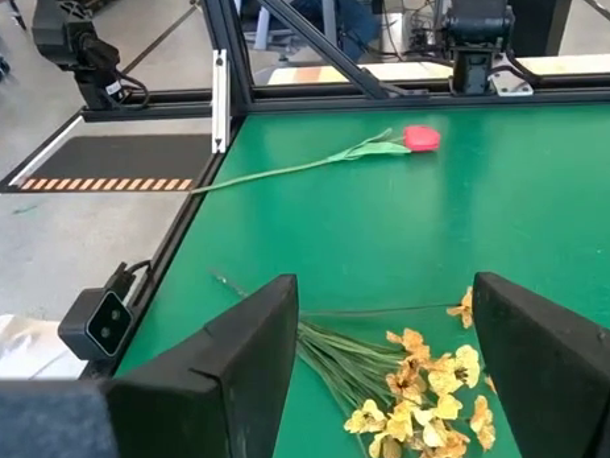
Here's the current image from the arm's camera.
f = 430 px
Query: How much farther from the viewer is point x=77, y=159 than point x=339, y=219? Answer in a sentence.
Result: Relative to the camera, point x=77, y=159 is deeper than point x=339, y=219 by 203.9 cm.
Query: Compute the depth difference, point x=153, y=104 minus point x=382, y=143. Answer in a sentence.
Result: Subtracting the depth of point x=382, y=143 from that of point x=153, y=104 gives 19.0 cm.
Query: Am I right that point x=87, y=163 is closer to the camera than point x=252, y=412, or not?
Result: no
